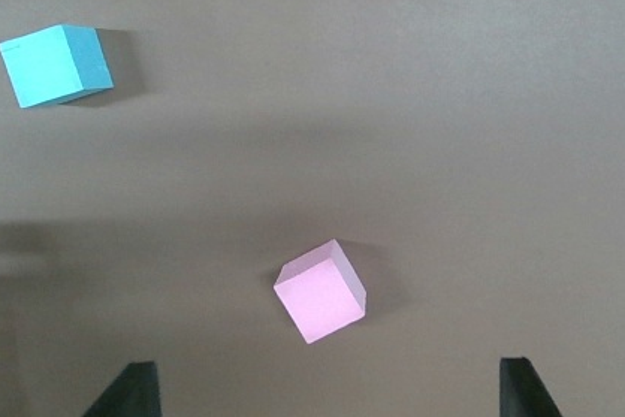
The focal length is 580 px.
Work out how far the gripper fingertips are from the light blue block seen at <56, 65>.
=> 443 mm
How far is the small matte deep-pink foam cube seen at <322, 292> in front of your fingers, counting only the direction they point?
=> 334 mm
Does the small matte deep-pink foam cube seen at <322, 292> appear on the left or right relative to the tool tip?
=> left
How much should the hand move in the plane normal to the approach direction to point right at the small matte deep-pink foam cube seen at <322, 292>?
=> 28 mm left and 99 mm down
